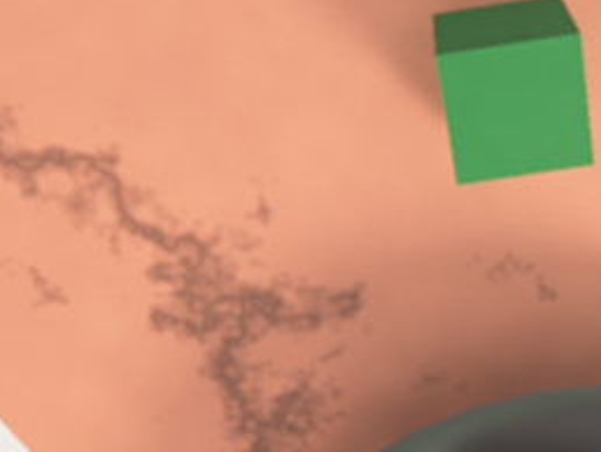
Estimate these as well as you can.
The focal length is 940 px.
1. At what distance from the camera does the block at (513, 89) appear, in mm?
~178 mm
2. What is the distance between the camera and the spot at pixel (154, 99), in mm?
~219 mm
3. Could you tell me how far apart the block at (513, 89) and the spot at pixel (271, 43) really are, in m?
~0.059 m
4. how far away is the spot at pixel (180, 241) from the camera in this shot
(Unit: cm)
~23.7 cm
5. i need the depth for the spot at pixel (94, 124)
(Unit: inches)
~8.8 in
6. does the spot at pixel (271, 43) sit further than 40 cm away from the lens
No
